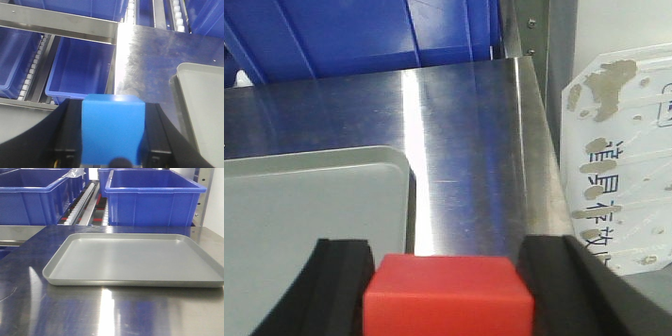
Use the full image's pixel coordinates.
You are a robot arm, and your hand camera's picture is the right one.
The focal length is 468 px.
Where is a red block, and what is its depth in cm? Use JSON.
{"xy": [447, 324], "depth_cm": 9.1}
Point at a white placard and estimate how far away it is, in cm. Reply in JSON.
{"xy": [642, 168], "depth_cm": 95.7}
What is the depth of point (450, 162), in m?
0.45
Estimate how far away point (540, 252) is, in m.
0.11
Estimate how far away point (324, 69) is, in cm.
58.1
